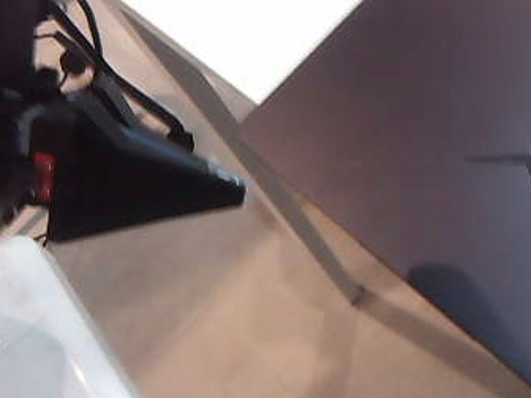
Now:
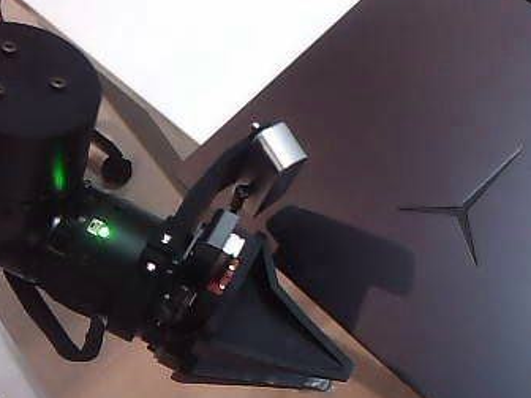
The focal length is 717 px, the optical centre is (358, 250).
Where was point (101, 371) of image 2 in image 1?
[173, 340]
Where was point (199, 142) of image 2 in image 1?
[257, 103]
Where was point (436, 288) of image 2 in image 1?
[506, 241]
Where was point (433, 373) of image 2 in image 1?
[504, 329]
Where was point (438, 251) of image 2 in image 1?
[506, 203]
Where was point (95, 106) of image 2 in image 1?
moved
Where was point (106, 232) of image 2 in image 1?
moved
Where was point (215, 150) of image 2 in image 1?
[275, 110]
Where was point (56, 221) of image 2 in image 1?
moved
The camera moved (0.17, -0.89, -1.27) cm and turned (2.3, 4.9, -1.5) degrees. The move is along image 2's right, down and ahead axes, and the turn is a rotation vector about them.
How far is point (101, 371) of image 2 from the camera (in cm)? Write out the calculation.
Match in image 1: (173, 340)
Lens distortion: small
With the camera's turn undone = (173, 340) rotated by (-2.3, -4.9, 1.5) degrees = (102, 366)
Shift in y = 366 - 371 = -5 px, too small to triangulate
Estimated depth ~ 132.1 cm
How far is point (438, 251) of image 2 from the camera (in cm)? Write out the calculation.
Match in image 1: (506, 203)
Lens distortion: small
With the camera's turn undone = (506, 203) rotated by (-2.3, -4.9, 1.5) degrees = (444, 235)
Shift in y = 235 - 251 = -16 px
Pixels from centre = 235 - 250 = -15 px
Depth = (focal length * move down - pixels from centre * move ahead) / shift = (717 * (-0.89) - (-15) * (-1.27)) / (-16) = (-638.13 - 19.05) / (-16) = -657.18 / (-16) = 41.1 cm
